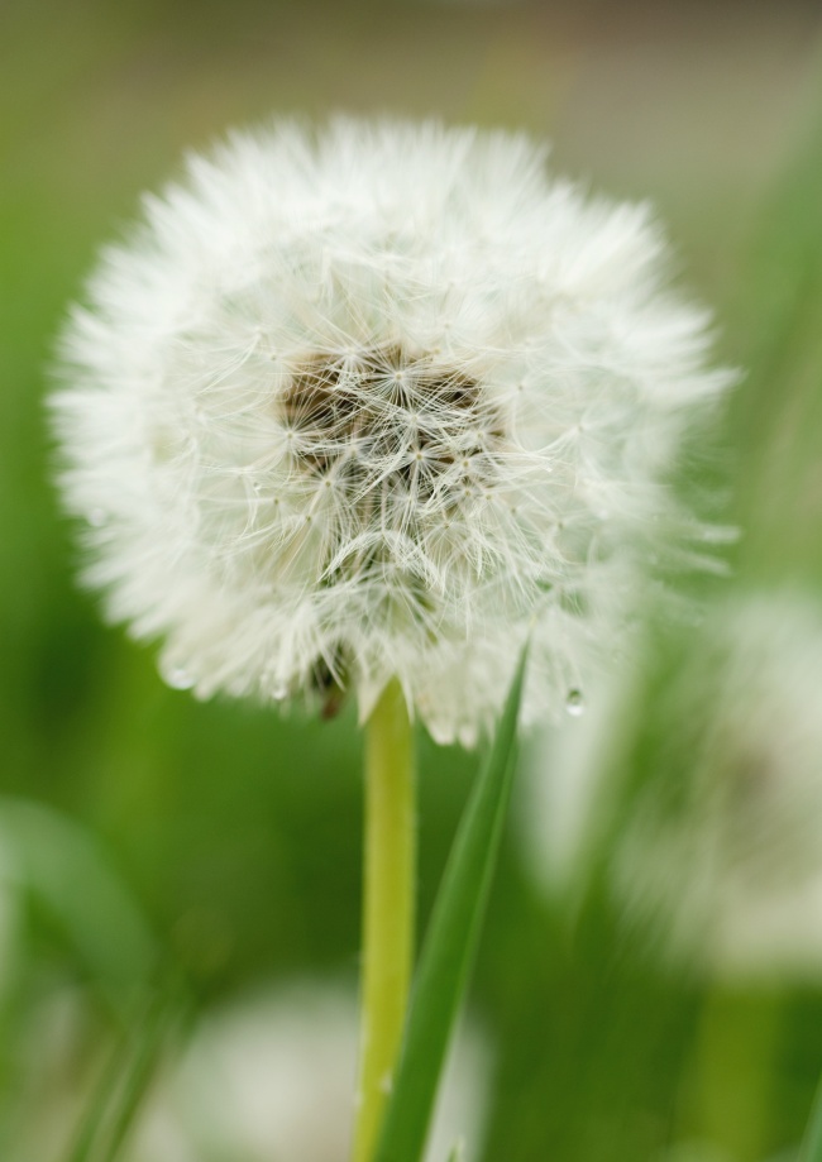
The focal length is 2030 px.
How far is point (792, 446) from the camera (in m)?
0.126
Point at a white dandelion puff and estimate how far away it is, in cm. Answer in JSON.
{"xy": [377, 419], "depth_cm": 13.3}
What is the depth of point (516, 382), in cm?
13.3
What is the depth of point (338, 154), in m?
0.148
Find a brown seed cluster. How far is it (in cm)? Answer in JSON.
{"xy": [388, 420], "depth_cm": 13.2}
